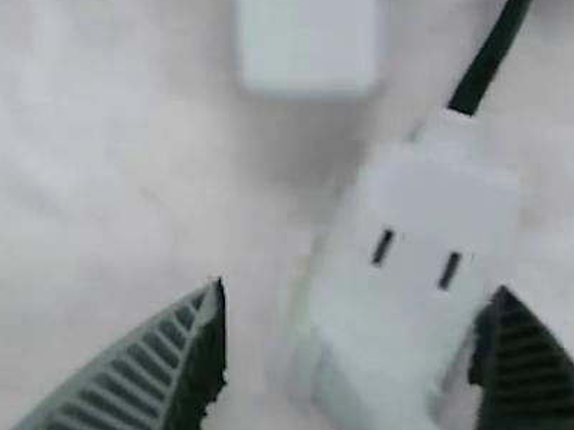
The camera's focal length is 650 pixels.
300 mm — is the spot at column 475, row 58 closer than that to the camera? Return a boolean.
true
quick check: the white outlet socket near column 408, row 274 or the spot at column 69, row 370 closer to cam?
the white outlet socket near column 408, row 274
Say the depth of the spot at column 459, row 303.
112 mm
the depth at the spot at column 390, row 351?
111 mm
